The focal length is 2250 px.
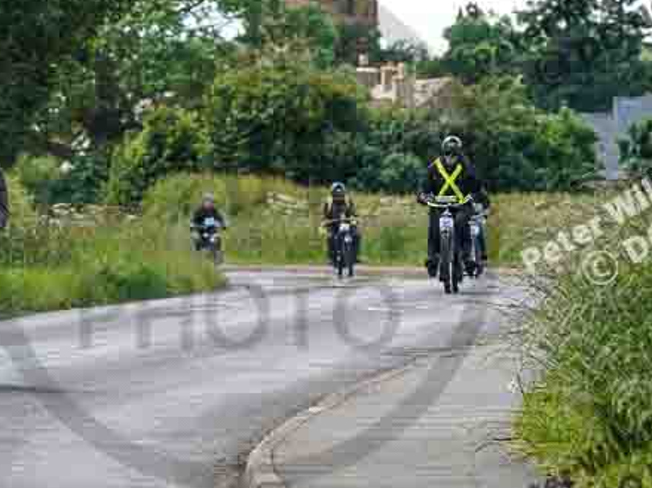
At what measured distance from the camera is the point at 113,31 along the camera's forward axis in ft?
227

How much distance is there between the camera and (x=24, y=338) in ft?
76.3

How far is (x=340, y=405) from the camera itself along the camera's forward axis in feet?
50.6

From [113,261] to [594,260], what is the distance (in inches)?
891

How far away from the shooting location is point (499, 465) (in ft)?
39.1

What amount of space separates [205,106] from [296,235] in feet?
48.6

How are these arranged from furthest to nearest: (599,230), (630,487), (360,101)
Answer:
(360,101), (599,230), (630,487)

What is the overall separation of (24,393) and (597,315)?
6.31 meters

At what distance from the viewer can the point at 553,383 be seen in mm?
12207

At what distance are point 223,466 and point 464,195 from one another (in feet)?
56.1

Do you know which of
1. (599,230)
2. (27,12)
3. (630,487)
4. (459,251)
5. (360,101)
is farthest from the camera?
(360,101)

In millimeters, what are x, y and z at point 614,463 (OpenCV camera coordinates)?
(1395, 1065, 10982)

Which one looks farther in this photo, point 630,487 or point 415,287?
point 415,287

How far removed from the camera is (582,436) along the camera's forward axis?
11.5 metres

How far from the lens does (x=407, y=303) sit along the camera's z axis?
2981 centimetres

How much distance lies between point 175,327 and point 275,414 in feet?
32.9

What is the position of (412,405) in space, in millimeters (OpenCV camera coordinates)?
(582, 1096, 15282)

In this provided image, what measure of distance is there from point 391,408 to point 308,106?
5139 centimetres

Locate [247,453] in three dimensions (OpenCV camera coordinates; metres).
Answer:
(-0.47, 1.25, 13.43)

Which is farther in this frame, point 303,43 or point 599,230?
point 303,43

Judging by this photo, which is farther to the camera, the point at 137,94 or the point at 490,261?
the point at 137,94

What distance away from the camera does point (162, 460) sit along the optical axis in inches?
508

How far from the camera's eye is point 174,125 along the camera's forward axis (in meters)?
66.6
